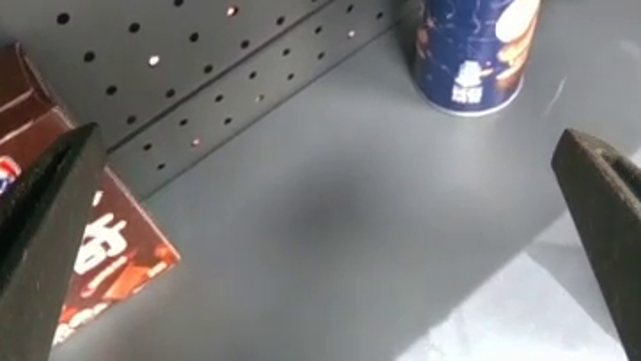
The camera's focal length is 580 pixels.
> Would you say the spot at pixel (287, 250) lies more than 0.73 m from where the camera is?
No
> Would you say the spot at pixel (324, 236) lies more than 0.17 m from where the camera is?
Yes
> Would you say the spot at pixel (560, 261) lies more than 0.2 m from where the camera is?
Yes
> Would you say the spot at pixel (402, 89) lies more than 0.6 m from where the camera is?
No
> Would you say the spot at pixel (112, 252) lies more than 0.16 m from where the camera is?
Yes
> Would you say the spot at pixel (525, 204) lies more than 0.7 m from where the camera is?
No
